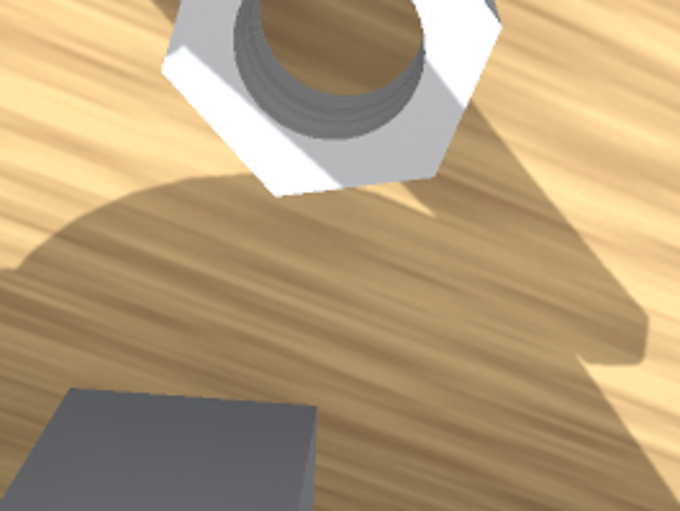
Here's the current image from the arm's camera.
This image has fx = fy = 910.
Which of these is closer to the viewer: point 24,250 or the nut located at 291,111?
Should be the nut located at 291,111.
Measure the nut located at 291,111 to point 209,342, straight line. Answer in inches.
It's about 1.4 inches.
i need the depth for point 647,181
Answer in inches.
3.7 inches.
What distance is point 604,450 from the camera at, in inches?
I'd say 4.4 inches.
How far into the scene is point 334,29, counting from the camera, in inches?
About 3.6 inches from the camera.
